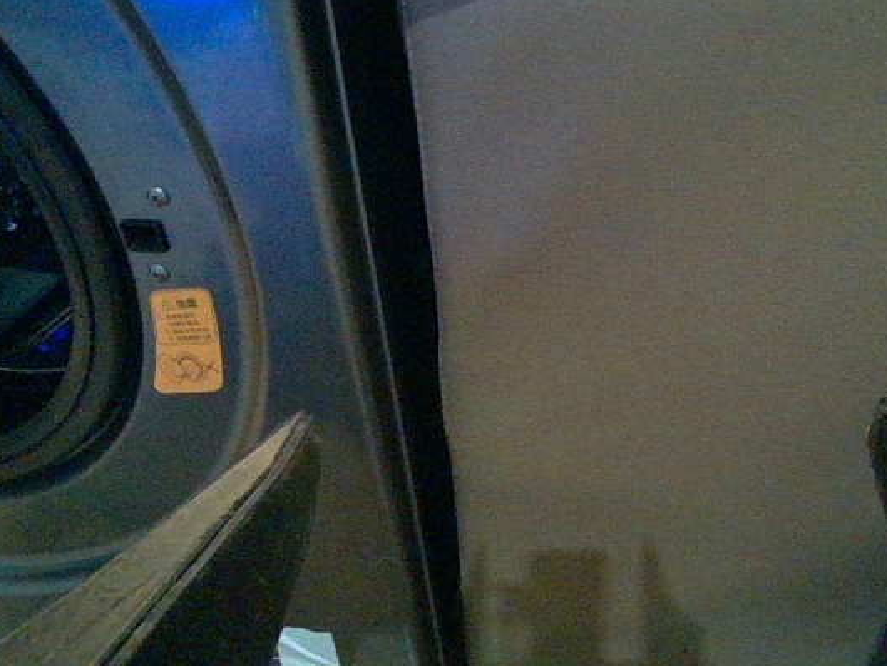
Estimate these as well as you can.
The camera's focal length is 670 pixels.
How much more must the gripper move forward for its fingers to be level with the machine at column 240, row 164? Report lengths in mm. Leave out the unit. -> 174
Figure out the distance from the fingertips to the sticker. Report lengths in mm. Leave out the unit. -> 281
I need to line up with the machine. How far sideways? Report lengths in mm. -> left by 122
